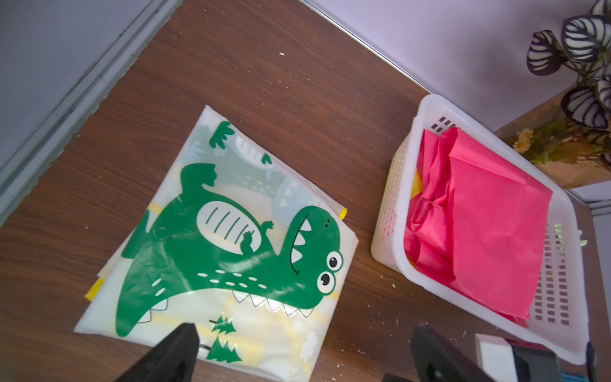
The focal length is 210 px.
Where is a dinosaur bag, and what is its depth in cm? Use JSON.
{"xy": [234, 258], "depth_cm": 22.5}
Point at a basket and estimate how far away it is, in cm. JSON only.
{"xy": [557, 328], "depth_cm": 32.9}
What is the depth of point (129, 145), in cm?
26.8
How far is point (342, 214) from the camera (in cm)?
31.2
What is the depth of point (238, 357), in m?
0.22
